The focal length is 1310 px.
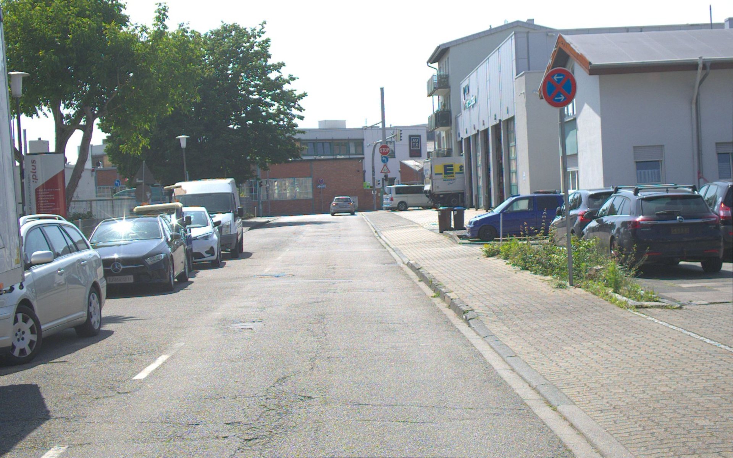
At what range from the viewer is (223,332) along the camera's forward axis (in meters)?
15.4

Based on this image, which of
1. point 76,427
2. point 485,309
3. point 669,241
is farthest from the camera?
point 669,241

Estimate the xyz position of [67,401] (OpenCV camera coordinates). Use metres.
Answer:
(-2.37, 1.41, 10.47)

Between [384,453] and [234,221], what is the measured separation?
29472 millimetres

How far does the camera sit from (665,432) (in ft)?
27.4

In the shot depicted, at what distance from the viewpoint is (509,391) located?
10543 millimetres

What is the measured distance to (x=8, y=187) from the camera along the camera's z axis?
1128cm

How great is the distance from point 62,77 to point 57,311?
29.8m

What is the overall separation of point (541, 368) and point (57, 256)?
5.33 meters

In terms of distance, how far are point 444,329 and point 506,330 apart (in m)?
0.80

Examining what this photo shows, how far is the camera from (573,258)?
20.9 metres

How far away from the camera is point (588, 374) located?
1102 centimetres

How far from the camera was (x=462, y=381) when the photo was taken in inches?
436

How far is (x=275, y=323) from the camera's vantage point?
53.9ft

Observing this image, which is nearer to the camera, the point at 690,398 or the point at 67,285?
the point at 690,398

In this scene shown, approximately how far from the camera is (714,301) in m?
17.0

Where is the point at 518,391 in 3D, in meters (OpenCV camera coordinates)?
(1.25, 1.34, 10.55)

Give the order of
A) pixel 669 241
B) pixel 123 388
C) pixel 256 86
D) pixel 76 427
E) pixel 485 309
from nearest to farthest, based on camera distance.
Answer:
pixel 76 427
pixel 123 388
pixel 485 309
pixel 669 241
pixel 256 86

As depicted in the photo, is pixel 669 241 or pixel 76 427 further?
pixel 669 241

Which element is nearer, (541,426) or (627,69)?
(541,426)

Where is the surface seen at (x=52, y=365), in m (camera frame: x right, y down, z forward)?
(-3.10, 1.39, 13.00)

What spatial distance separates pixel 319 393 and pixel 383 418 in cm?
130

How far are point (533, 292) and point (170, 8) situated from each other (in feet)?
90.7
